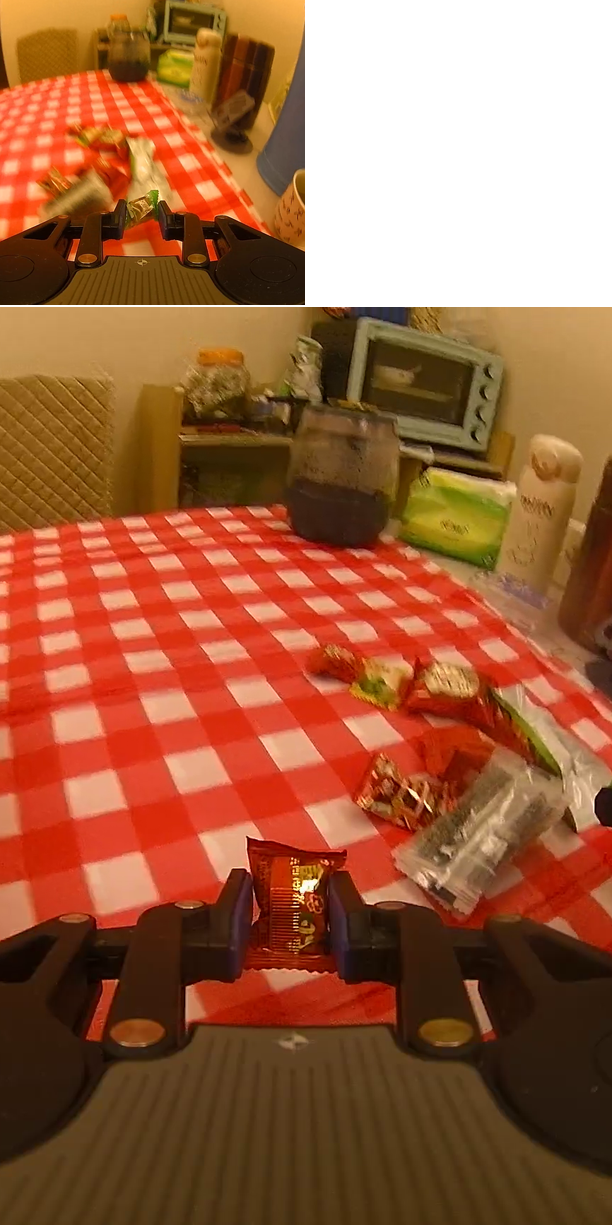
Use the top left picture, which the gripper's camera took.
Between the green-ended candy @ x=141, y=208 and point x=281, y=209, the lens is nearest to the green-ended candy @ x=141, y=208.
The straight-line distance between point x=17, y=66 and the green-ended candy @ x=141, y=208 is 129.3 centimetres.
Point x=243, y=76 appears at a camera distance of 32.2 centimetres.
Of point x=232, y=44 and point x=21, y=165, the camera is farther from point x=232, y=44.
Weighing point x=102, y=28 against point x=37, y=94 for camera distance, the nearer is point x=37, y=94.
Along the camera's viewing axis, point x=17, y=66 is 88.0 centimetres out.
